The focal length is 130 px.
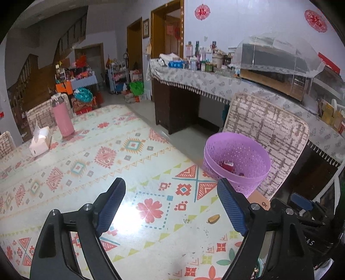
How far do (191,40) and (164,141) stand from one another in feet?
5.958

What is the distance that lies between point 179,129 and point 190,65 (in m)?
0.980

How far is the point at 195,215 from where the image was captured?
0.221 metres

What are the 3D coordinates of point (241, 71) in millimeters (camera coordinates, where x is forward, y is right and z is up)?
(773, 511, 528)

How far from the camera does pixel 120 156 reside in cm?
35.3

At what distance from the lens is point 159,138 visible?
0.425 metres

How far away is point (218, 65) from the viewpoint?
1.070 meters

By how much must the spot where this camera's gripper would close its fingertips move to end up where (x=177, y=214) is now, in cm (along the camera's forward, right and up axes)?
(9.3, 1.1, -10.0)

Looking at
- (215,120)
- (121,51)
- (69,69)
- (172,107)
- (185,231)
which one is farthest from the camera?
(121,51)

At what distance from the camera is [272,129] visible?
441mm

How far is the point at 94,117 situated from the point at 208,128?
1636 mm

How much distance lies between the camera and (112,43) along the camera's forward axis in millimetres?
3347

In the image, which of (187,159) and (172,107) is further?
(172,107)

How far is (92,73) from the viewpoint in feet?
7.523

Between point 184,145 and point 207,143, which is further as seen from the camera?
point 184,145

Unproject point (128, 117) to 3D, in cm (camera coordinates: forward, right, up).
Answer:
(54.8, -18.8, 11.1)

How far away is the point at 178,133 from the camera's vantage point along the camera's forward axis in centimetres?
184.4

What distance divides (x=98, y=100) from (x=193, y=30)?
8.510 feet

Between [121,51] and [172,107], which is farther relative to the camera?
[121,51]

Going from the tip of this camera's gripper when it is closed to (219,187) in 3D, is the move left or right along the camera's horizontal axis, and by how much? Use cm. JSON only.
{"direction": "right", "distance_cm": 4.2}

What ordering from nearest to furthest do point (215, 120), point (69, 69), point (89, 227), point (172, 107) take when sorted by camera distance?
point (89, 227)
point (172, 107)
point (215, 120)
point (69, 69)

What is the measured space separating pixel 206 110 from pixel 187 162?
1.651 metres

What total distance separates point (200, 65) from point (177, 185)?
3.797 ft

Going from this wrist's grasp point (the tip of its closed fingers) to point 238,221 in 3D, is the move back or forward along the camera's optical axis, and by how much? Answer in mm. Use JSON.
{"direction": "back", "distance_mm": 63}

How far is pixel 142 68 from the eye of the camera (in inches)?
112.97

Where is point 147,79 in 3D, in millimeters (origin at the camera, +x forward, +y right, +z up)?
(1677, -335, 889)

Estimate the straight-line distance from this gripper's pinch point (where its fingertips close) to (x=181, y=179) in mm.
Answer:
171
